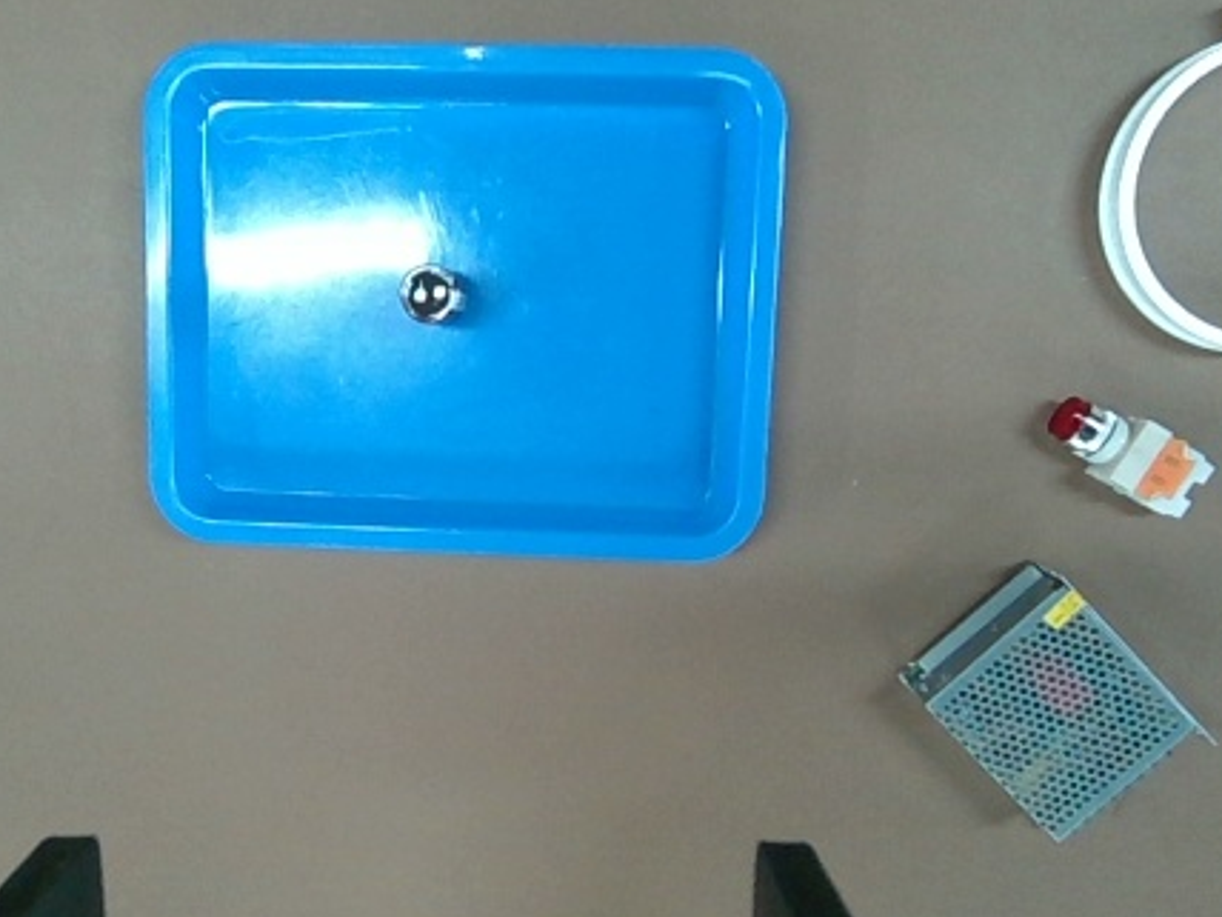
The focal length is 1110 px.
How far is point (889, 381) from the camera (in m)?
0.607
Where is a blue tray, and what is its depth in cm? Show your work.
Location: (586, 189)
Endpoints: (149, 296), (775, 305)
Size in pixels = sqrt((775 - 149)^2 + (305 - 296)^2) = 626 px
True size: about 33.3 cm
Depth = focal length * true size / size in pixels = 1110 * 33.3 / 626 = 59.0 cm
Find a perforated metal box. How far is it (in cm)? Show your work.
Location: (1049, 701)
Endpoints: (970, 614), (1128, 786)
Size in pixels = sqrt((1128 - 970)^2 + (786 - 614)^2) = 234 px
True size: about 12.4 cm
Depth = focal length * true size / size in pixels = 1110 * 12.4 / 234 = 58.8 cm
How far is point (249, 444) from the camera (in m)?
0.629
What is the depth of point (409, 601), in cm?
63.8
